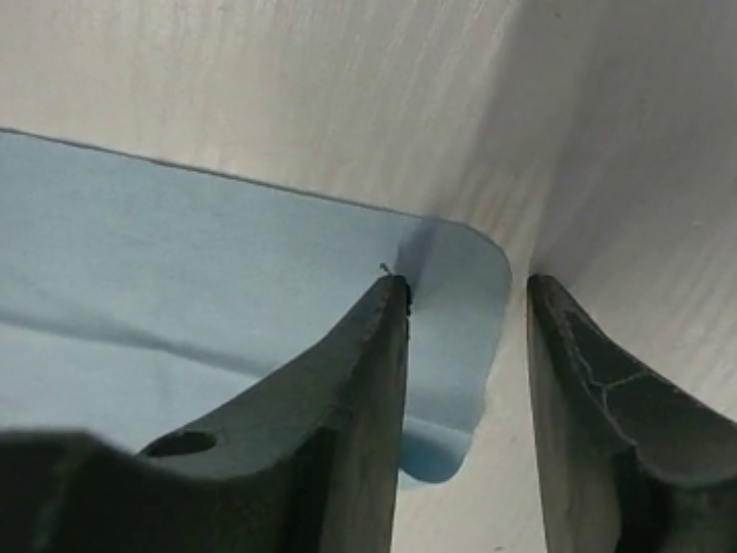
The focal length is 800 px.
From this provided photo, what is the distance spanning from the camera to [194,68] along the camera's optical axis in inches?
5.17

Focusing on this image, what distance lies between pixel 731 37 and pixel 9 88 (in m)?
0.119

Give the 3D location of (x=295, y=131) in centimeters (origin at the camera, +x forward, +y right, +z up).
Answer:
(13.6, -1.2, 2.5)

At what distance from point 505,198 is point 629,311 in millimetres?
34

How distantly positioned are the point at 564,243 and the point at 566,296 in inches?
0.65

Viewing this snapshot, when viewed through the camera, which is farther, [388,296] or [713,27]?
[388,296]

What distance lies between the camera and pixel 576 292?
0.481ft

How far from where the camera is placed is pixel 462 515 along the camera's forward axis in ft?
0.667

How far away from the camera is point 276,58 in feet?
0.416

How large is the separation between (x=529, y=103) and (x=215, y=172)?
0.058 m

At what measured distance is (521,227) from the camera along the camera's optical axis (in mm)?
139

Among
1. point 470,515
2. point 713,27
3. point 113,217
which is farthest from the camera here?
point 470,515

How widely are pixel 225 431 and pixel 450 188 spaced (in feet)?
0.224

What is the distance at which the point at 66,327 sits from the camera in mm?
183

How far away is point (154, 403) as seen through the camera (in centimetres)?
19.5

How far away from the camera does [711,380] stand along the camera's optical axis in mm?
155

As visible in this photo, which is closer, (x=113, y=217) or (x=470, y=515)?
(x=113, y=217)

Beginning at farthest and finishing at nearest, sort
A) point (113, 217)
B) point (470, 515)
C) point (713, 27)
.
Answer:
point (470, 515) > point (113, 217) > point (713, 27)

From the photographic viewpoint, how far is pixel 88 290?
0.173m

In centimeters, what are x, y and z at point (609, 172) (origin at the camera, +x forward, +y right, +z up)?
(12.8, 4.0, 1.7)

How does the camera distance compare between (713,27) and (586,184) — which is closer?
(713,27)

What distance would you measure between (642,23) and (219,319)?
0.104 meters

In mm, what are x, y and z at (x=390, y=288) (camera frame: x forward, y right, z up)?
(137, 4, -2)
